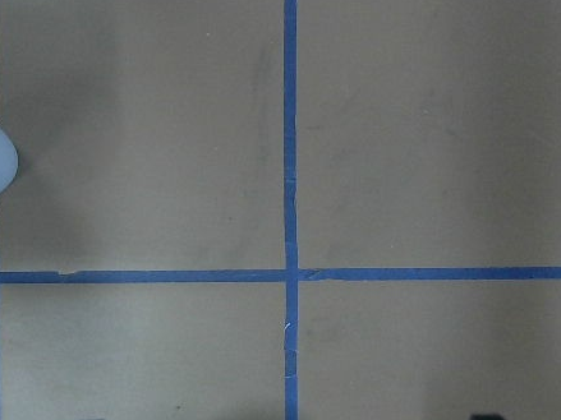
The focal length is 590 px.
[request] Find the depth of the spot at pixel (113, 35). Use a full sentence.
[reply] The distance between the lens and the spot at pixel (113, 35) is 465mm.
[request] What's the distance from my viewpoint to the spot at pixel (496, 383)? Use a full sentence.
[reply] The estimated depth of the spot at pixel (496, 383) from the camera is 498mm.
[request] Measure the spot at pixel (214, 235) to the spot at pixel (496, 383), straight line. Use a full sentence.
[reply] The spot at pixel (214, 235) and the spot at pixel (496, 383) are 261mm apart.
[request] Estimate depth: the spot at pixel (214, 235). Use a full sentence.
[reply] Relative to the camera, the spot at pixel (214, 235) sits at a depth of 477mm.
